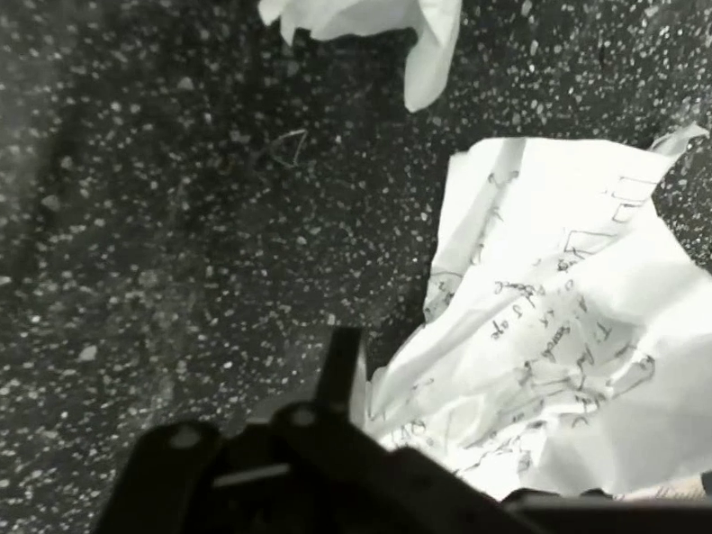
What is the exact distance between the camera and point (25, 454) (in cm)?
20.1

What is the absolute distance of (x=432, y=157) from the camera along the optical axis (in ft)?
0.646

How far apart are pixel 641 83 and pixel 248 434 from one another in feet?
0.560

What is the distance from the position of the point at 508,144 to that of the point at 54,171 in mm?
126

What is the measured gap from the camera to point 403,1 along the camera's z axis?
0.139 m

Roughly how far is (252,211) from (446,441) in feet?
0.333

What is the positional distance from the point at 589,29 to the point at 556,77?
0.017m

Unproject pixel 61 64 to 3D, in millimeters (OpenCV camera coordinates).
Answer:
(-64, -45, 151)

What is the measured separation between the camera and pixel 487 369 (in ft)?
0.716

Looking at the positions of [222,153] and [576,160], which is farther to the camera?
[576,160]

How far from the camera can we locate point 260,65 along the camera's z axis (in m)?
0.166

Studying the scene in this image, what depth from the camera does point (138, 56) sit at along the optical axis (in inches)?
6.12

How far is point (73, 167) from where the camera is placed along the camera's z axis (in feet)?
0.537

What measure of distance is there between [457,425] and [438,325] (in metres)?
0.034

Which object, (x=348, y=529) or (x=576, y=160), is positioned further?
(x=576, y=160)

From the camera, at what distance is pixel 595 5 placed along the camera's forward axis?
189 millimetres

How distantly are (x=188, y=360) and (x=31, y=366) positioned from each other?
0.041m

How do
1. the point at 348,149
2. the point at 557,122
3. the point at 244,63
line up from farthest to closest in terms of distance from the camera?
1. the point at 557,122
2. the point at 348,149
3. the point at 244,63

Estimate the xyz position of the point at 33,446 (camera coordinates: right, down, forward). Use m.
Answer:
(-0.092, 0.052, 0.201)

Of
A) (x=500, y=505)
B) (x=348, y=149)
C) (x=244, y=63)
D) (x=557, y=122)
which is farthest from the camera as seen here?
(x=557, y=122)

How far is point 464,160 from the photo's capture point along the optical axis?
0.657 ft

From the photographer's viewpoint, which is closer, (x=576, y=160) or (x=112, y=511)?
(x=112, y=511)

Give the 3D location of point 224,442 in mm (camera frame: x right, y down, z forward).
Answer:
(-22, 29, 113)
